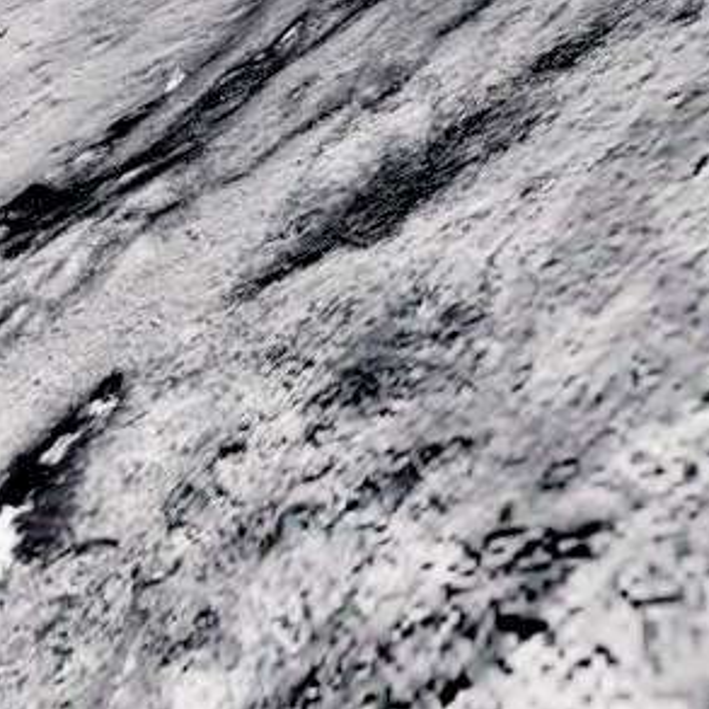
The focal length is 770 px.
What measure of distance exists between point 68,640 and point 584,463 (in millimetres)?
1631

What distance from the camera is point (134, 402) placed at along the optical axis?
9.18 ft

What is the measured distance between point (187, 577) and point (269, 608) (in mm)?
379

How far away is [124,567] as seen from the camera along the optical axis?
2282mm

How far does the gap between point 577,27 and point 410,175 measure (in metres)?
0.74

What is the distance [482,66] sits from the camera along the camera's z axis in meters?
2.87

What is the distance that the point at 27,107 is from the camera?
41.8m

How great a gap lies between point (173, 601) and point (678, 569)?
1335 millimetres

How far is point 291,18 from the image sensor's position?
6180mm

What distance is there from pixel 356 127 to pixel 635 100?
1509 mm

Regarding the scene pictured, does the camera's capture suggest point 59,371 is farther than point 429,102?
Yes

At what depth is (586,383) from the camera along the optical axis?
4.87 ft

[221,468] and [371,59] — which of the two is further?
[371,59]

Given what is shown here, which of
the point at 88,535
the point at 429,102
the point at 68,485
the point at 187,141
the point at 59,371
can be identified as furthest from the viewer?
the point at 187,141

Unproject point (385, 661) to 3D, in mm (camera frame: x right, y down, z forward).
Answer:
(62, 566, 1409)

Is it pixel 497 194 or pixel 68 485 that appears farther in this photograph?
pixel 68 485

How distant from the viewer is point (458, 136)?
8.71ft

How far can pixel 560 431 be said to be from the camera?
4.76 feet

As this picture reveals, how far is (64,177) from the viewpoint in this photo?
7150 millimetres

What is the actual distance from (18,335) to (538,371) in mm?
3414

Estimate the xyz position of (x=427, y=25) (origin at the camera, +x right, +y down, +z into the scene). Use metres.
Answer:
(0.35, -1.54, 3.65)

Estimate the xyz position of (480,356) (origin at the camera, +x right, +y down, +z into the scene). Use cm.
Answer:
(29, 1, 176)

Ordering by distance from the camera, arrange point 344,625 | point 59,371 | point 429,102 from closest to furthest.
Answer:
point 344,625
point 429,102
point 59,371
